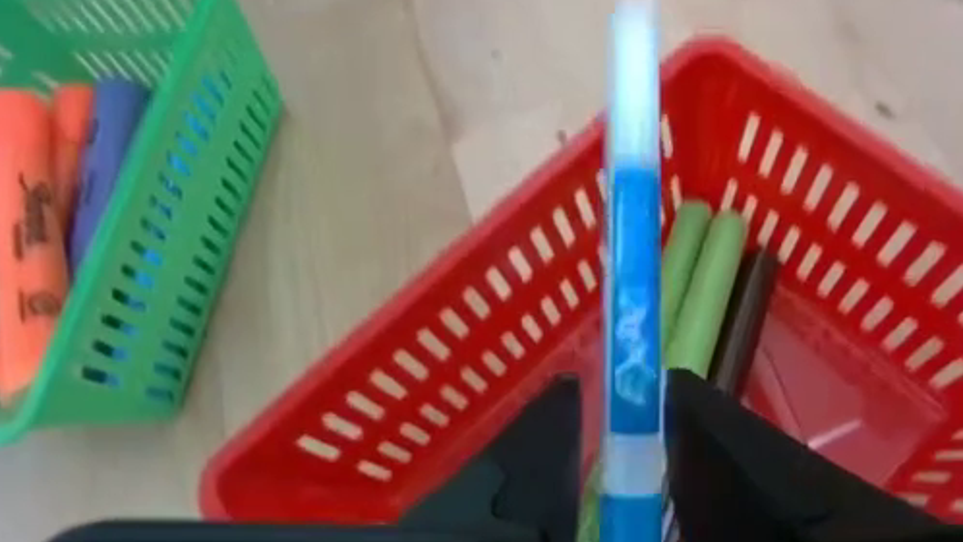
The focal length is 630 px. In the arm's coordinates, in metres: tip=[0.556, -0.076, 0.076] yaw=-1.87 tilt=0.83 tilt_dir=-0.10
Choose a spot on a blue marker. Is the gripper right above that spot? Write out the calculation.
Blue marker: at (631, 343)
Spot straight below the gripper: (618, 392)
Error right in the picture ≈ 0.004 m
Error up in the picture ≈ 0.003 m
Picture right, in the arm's axes = (cos(yaw), sin(yaw)) = (cos(-1.87), sin(-1.87)) = (-0.295, -0.956)
Picture up, in the arm's axes = (-sin(yaw), cos(yaw)) = (0.956, -0.295)
Move = error right * picture right + error up * picture up = 0.004 * (-0.295, -0.956) + 0.003 * (0.956, -0.295) = (0.002, -0.005) m
New position = tip + move = (0.556, -0.076) + (0.002, -0.005) = (0.558, -0.081) m
Length of the move = sqrt(0.002^2 + (-0.005)^2) = 0.005 m
Lined up (within 0.02 m)? 0.005 < 0.02, so yes
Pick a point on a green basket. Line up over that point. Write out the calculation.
Green basket: at (167, 227)
Spot straight below the gripper: (618, 392)
Error right in the picture ≈ -0.125 m
Error up in the picture ≈ 0.060 m
Picture right, in the arm's axes = (cos(yaw), sin(yaw)) = (cos(-1.87), sin(-1.87)) = (-0.295, -0.956)
Picture up, in the arm's axes = (-sin(yaw), cos(yaw)) = (0.956, -0.295)
Move = error right * picture right + error up * picture up = -0.125 * (-0.295, -0.956) + 0.060 * (0.956, -0.295) = (0.094, 0.102) m
New position = tip + move = (0.556, -0.076) + (0.094, 0.102) = (0.650, 0.026) m
Length of the move = sqrt(0.094^2 + 0.102^2) = 0.139 m
Already lined up (within 0.02 m)? 0.139 >= 0.02, so no
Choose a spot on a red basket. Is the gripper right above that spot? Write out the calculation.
Red basket: at (902, 324)
Spot straight below the gripper: (618, 392)
Error right in the picture ≈ 0.062 m
Error up in the picture ≈ 0.024 m
Picture right, in the arm's axes = (cos(yaw), sin(yaw)) = (cos(-1.87), sin(-1.87)) = (-0.295, -0.956)
Picture up, in the arm's axes = (-sin(yaw), cos(yaw)) = (0.956, -0.295)
Move = error right * picture right + error up * picture up = 0.062 * (-0.295, -0.956) + 0.024 * (0.956, -0.295) = (0.005, -0.066) m
New position = tip + move = (0.556, -0.076) + (0.005, -0.066) = (0.561, -0.142) m
Length of the move = sqrt(0.005^2 + (-0.066)^2) = 0.066 m
Lined up (within 0.02 m)? 0.066 >= 0.02, so no
